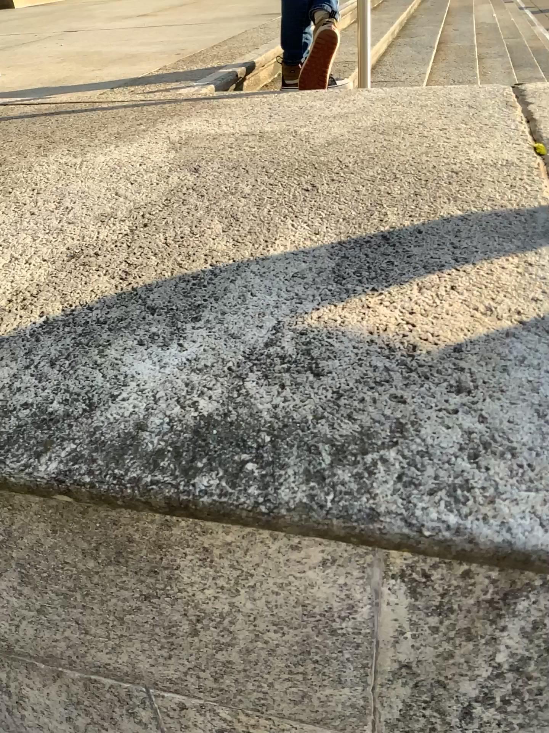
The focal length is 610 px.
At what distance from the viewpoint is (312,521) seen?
418 mm

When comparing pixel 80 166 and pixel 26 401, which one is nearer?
pixel 26 401

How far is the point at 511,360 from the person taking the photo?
0.52 m

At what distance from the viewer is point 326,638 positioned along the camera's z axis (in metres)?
0.70

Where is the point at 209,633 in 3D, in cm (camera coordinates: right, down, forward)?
(-8, 34, 76)

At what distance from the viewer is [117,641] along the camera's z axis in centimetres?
84

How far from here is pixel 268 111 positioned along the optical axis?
141 centimetres

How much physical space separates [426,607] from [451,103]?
3.63 ft

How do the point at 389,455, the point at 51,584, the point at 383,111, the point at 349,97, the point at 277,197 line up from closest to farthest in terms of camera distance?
the point at 389,455 < the point at 51,584 < the point at 277,197 < the point at 383,111 < the point at 349,97

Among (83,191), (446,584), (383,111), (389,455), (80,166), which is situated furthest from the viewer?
(383,111)

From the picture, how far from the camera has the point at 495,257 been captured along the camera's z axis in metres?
0.68

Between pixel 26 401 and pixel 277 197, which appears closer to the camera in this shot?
pixel 26 401

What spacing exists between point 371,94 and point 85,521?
1.25 meters

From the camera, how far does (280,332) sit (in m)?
0.59

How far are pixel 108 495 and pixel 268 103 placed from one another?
1.28 m

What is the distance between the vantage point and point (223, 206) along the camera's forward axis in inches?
34.0

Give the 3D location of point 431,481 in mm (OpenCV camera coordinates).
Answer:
(111, 86, 425)

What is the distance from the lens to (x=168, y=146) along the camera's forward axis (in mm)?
1163

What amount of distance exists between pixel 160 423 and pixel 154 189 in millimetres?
561

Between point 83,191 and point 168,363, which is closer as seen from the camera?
point 168,363

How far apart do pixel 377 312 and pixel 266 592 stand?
1.10 ft

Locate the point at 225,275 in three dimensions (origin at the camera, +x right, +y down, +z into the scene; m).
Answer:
(-0.05, -0.10, 0.69)

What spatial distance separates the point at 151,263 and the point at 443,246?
1.14 feet
